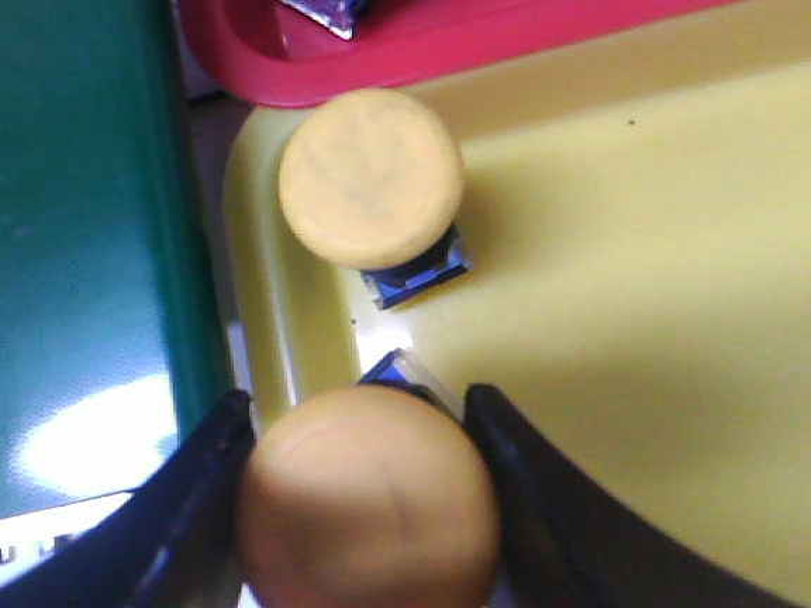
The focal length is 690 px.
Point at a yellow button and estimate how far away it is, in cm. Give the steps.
Position in the image: (371, 171)
Opposite edges: (293, 231), (445, 130)
Span in pixels = sqrt((445 - 293)^2 + (231 - 130)^2) = 182 px
Actual span: about 3.8 cm
Distance from the camera = focal length * actual span / span in pixels = 690 * 3.8 / 182 = 14.4 cm
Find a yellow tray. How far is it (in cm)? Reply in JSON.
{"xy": [634, 297], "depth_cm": 20.1}
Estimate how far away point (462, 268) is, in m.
0.190
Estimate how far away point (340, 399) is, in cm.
9.7
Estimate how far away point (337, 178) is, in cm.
14.3
